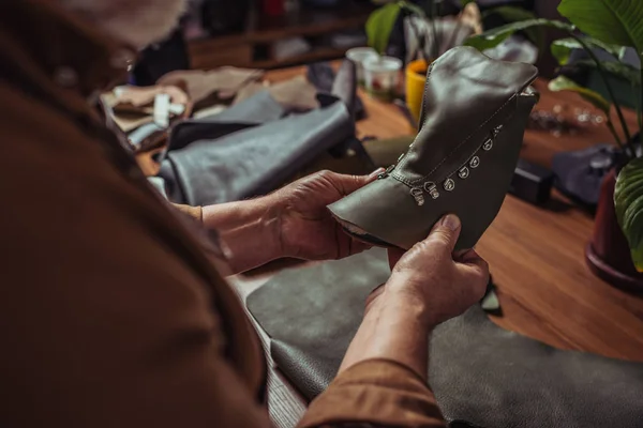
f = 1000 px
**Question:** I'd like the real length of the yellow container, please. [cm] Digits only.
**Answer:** 10

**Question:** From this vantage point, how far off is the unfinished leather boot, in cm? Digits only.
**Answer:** 107

